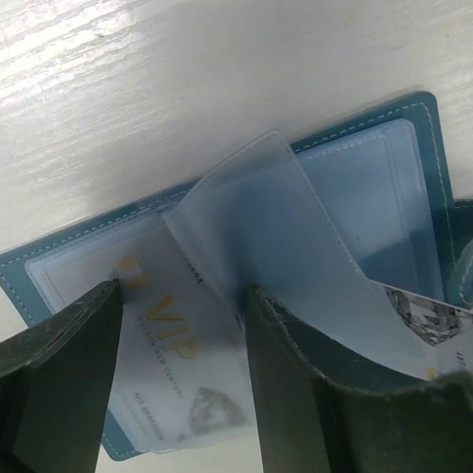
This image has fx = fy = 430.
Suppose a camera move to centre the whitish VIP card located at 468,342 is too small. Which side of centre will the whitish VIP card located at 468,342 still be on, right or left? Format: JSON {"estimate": "right"}
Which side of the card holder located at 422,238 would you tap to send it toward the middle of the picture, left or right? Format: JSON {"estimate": "right"}
